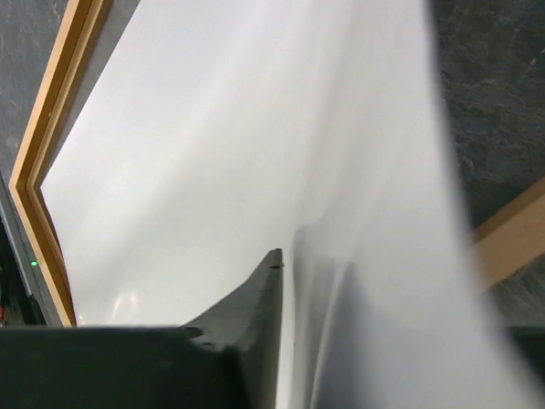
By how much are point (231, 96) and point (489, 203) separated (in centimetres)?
15.3

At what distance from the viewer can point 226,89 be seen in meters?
0.237

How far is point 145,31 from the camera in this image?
0.939 feet

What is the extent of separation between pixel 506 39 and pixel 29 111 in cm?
44.7

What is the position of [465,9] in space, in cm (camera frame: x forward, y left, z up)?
(14.9, -7.5, 7.6)

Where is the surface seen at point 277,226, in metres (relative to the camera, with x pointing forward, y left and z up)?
(0.219, -0.003, -0.012)

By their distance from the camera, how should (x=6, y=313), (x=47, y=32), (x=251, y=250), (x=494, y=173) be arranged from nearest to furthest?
(x=494, y=173), (x=251, y=250), (x=47, y=32), (x=6, y=313)

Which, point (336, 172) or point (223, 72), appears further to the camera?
point (223, 72)

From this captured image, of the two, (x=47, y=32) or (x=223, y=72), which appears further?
(x=47, y=32)

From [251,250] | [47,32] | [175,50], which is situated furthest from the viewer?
[47,32]

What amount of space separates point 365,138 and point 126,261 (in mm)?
226

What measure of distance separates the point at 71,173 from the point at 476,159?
34.2 centimetres

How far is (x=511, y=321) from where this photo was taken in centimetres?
14.5

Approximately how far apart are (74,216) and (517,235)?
1.178 feet

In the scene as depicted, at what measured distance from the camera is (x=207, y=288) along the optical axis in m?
0.259

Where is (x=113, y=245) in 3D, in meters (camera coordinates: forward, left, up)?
(0.332, 0.130, -0.034)

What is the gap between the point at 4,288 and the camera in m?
0.478

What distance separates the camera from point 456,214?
15.6 centimetres

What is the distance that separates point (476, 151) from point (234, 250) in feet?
0.479

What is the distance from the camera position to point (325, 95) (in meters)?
0.192

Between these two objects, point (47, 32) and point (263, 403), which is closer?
point (263, 403)

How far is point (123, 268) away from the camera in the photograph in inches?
12.76

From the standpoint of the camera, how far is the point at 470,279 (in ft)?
0.502
